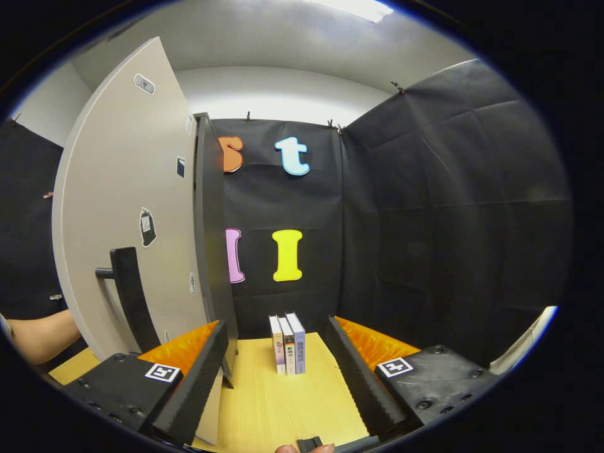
Q1. Give the range difference of the cabinet door @ column 133, row 213 relative to the dark bar handle @ column 131, row 299. [mm] No need to be exact.
A1. 61 mm

Q2. does the spot at column 249, row 340 exceed 1100 mm in distance from the camera
(Y/N)
A2. N

Q3. Is the distance from the camera to the spot at column 340, row 160 smaller than the distance from the camera to the spot at column 420, row 265? (Y/N)
A3. N

Q4. Tell me the distance from the viewpoint to the spot at column 299, row 231. [mm] No need to be exact.
A4. 1002 mm

Q5. How far apart are the dark bar handle @ column 131, row 299 and the cabinet door @ column 133, row 213 in real space, point to point (mm)? No need to be exact.
A5. 110 mm

Q6. does the spot at column 274, row 87 exceed 1800 mm in distance from the camera
(Y/N)
A6. N

Q7. More than 500 mm between the camera and the spot at column 259, row 95? (Y/N)
A7. Y

Q8. Now find how far the spot at column 259, row 95 is from the spot at column 420, row 265. [mm] No need to be exact.
A8. 1336 mm

